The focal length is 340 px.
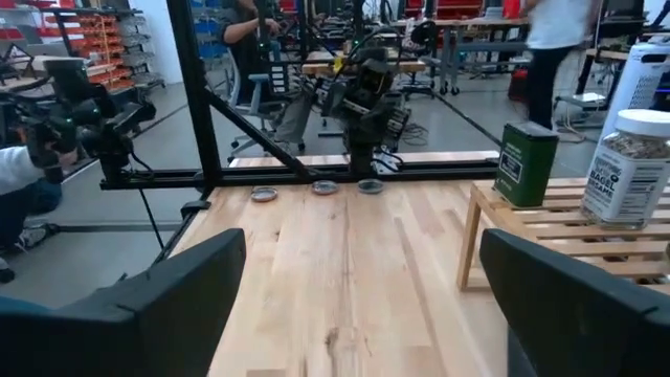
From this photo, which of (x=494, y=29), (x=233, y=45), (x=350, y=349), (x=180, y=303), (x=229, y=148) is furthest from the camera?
(x=494, y=29)

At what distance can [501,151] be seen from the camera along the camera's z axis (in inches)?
15.41

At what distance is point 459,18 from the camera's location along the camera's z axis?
446.2 centimetres

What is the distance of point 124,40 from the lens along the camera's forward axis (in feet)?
14.739

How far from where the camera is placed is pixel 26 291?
5.234 ft

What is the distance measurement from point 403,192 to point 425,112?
3491mm

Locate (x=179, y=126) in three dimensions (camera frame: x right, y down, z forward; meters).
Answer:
(-1.753, -0.692, 3.891)

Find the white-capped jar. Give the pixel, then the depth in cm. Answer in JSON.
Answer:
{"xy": [633, 167], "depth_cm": 29.2}

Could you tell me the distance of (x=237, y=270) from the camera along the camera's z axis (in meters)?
0.100

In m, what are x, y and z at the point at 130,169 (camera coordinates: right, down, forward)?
(-0.511, -0.044, 0.856)

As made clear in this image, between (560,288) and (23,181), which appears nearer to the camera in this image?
(560,288)

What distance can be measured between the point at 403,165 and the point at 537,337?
2.631 feet

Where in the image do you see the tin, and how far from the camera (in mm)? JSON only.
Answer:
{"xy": [526, 162], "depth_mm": 347}

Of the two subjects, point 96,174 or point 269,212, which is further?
point 96,174

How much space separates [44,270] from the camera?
1732 millimetres

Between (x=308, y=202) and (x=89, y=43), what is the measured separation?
468.7 centimetres

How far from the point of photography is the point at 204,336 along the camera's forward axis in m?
0.081

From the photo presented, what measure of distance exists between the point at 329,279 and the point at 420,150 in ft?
8.538

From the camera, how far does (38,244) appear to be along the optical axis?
192.8 centimetres
